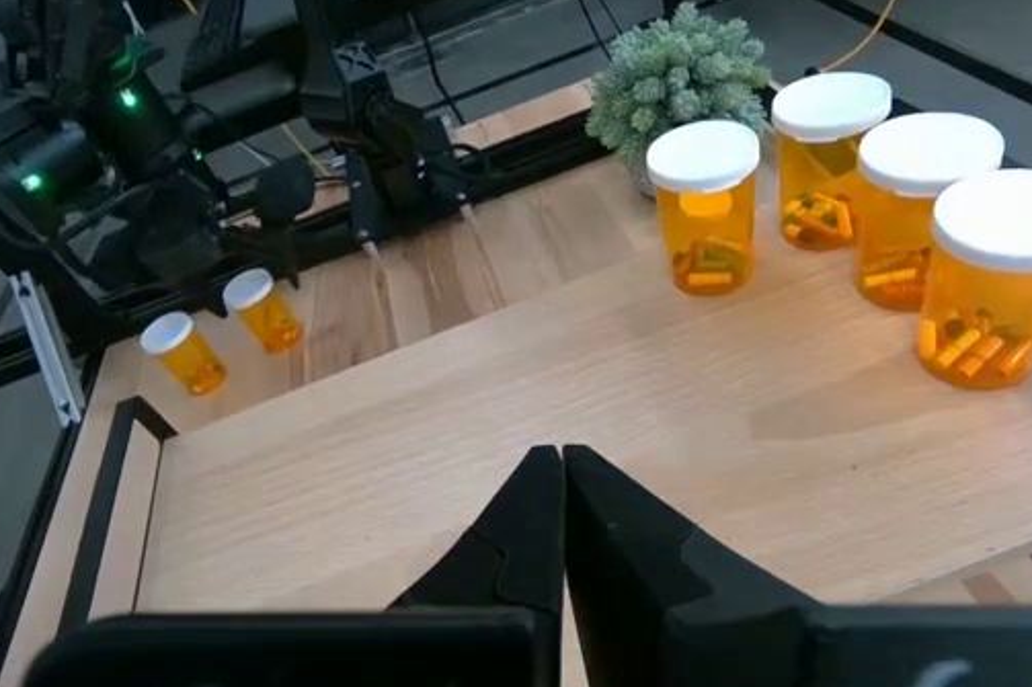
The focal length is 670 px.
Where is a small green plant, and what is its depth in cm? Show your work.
Location: (686, 72)
Endpoints: (591, 113), (761, 51)
Size in pixels = sqrt((761 - 591)^2 + (113 - 51)^2) = 181 px
Actual size ≈ 15.2 cm
Depth = focal length * actual size / size in pixels = 670 * 15.2 / 181 = 56.3 cm
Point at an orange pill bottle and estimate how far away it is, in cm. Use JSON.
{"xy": [1022, 220], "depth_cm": 20.6}
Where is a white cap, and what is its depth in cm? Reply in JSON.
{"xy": [924, 150], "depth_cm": 24.2}
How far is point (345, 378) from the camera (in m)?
0.341
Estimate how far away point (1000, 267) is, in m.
0.202
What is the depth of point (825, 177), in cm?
28.8
